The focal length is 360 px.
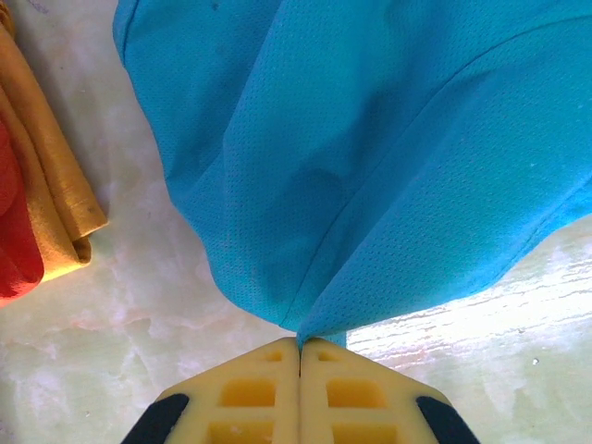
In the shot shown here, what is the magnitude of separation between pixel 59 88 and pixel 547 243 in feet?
0.708

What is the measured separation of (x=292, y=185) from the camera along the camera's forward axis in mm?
140

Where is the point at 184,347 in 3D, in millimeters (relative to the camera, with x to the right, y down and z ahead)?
(-53, 60, 173)

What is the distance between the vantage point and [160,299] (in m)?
0.171

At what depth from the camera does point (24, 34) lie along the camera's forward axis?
16.2 cm

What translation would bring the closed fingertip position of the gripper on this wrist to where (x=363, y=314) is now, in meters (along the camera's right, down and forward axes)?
(0.019, -0.002, 0.012)

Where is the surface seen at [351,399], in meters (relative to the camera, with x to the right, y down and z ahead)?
(0.011, 0.036, 0.073)

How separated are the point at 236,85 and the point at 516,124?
0.337 ft

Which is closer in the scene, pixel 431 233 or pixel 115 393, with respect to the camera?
pixel 431 233

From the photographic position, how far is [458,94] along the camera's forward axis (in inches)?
5.06

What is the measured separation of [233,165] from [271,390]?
8.6cm

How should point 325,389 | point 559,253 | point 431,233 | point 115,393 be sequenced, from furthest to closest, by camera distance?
point 115,393 > point 559,253 > point 431,233 > point 325,389

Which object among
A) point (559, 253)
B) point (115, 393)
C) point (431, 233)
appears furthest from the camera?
point (115, 393)

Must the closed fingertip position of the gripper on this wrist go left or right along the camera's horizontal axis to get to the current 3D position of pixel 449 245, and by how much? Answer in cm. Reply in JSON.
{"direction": "right", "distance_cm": 4.6}

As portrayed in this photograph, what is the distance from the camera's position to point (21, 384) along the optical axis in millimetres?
194

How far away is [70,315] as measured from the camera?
0.596 feet

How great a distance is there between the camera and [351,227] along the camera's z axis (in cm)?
14.1

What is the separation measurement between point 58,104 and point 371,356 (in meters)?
0.180

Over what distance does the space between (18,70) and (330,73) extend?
0.430ft

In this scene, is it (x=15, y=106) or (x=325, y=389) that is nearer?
(x=325, y=389)

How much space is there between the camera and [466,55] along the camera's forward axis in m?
0.128

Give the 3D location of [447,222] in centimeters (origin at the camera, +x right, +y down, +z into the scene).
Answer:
(4.6, 0.0, 11.1)

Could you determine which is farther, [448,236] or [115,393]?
[115,393]

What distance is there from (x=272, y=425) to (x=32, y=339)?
0.190 meters

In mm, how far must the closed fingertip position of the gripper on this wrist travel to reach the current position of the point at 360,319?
22

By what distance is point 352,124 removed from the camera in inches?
5.58

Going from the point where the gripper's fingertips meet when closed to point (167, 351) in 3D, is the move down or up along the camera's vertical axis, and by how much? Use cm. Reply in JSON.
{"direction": "down", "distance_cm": 3.3}
